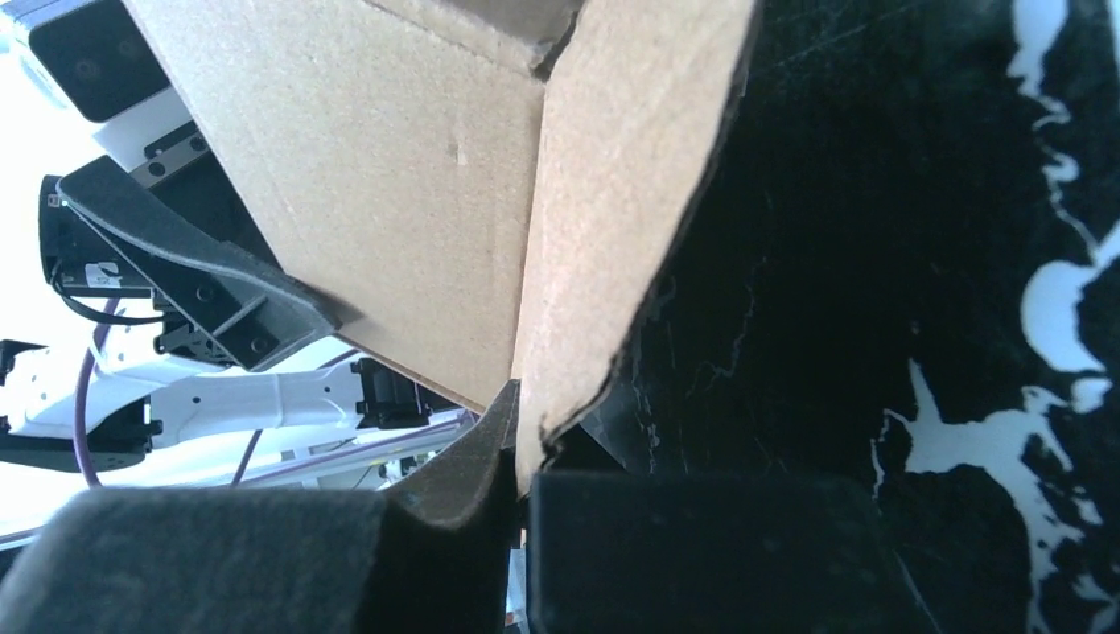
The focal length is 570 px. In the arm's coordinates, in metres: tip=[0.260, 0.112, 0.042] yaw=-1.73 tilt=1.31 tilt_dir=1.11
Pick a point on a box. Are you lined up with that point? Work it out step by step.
Box: pixel (464, 141)
Where the gripper would land if lowered straight down: (643, 369)
Error right in the picture ≈ 0.001 m
Error up in the picture ≈ 0.066 m
Picture right, in the arm's axes = (cos(yaw), sin(yaw)) = (cos(-1.73), sin(-1.73)) = (-0.159, -0.987)
Picture up, in the arm's axes = (-sin(yaw), cos(yaw)) = (0.987, -0.159)
Move = error right × picture right + error up × picture up = 0.001 × (-0.159, -0.987) + 0.066 × (0.987, -0.159) = (0.065, -0.011) m
New position = tip + move = (0.260, 0.112) + (0.065, -0.011) = (0.325, 0.101) m
Length of the move = √(0.065² + (-0.011)²) = 0.066 m
Lined up (within 0.02 m)? 0.066 ≥ 0.02, so no
